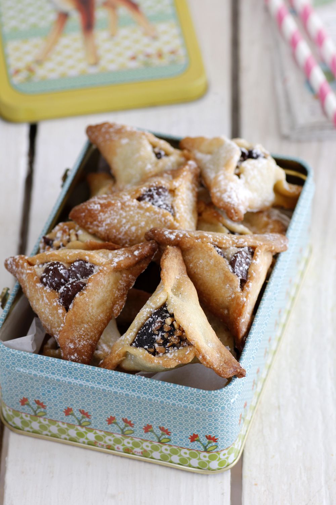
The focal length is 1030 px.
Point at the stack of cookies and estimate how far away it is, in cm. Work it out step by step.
Position in the image: (164, 252)
Edges: (43, 353), (273, 159)
Span in pixels = sqrt((273 - 43)^2 + (353 - 159)^2) = 301 px
Real span: about 13.2 cm
Distance from the camera = focal length * real span / span in pixels = 1030 * 13.2 / 301 = 45.2 cm
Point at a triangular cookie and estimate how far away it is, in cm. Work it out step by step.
Position in the image: (79, 292)
Edges: (34, 310), (156, 249)
Span in pixels = sqrt((156 - 34)^2 + (310 - 249)^2) = 136 px
Real span: about 5.9 cm
Distance from the camera = focal length * real span / span in pixels = 1030 * 5.9 / 136 = 44.7 cm
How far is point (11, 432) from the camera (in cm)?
48.2
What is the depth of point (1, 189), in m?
0.596
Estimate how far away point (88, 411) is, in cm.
45.0
